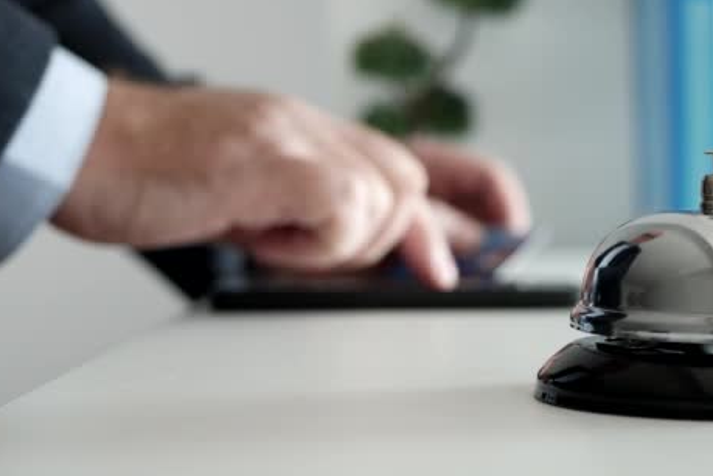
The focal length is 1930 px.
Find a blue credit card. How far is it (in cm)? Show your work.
Pixel: (474, 259)
Endpoints: (386, 276), (525, 241)
Span in the image = sqrt((525 - 386)^2 + (276 - 241)^2) = 143 px
Real span ≈ 7.5 cm
Depth = focal length * real span / span in the image = 1930 * 7.5 / 143 = 101.2 cm
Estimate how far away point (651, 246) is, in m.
0.56
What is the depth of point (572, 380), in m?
0.56
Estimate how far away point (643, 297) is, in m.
0.56
